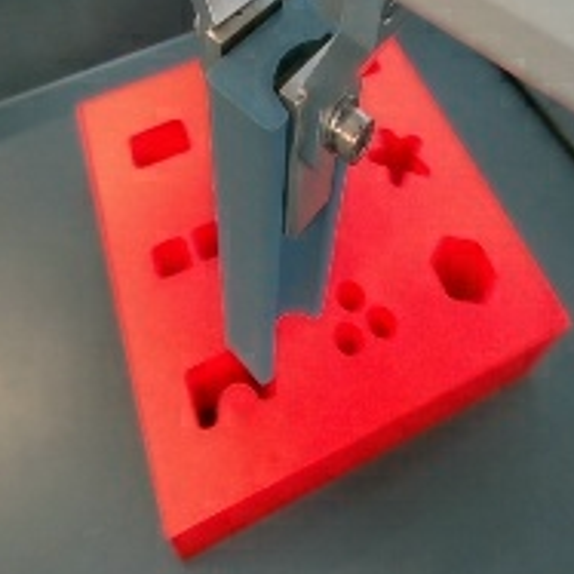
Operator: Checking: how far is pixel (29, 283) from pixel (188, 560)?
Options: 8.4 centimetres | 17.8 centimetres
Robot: 17.8 centimetres
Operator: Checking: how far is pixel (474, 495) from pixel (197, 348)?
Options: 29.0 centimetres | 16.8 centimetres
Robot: 16.8 centimetres
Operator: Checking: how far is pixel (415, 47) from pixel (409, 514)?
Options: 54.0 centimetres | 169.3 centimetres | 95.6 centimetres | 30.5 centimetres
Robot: 30.5 centimetres
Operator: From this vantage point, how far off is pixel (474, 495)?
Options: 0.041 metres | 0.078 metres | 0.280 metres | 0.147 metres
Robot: 0.280 metres
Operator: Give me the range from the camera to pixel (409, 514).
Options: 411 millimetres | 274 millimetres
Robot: 274 millimetres
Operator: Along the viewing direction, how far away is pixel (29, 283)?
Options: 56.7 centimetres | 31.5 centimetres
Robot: 31.5 centimetres
